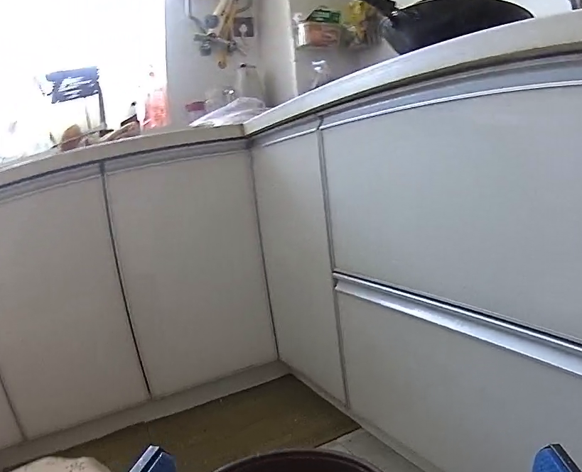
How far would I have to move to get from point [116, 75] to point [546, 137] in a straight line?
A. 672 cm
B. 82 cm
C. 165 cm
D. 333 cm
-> C.
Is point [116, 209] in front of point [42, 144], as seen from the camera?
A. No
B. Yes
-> B.
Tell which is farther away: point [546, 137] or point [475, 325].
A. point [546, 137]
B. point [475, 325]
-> B.
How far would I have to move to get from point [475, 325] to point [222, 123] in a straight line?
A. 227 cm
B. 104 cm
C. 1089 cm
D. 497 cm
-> B.
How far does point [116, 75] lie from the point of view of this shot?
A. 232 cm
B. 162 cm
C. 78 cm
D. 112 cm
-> B.
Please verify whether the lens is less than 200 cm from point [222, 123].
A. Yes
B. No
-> A.
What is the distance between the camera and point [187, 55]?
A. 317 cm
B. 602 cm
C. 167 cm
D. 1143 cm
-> C.
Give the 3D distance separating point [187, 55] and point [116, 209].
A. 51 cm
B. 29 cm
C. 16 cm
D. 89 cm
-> D.
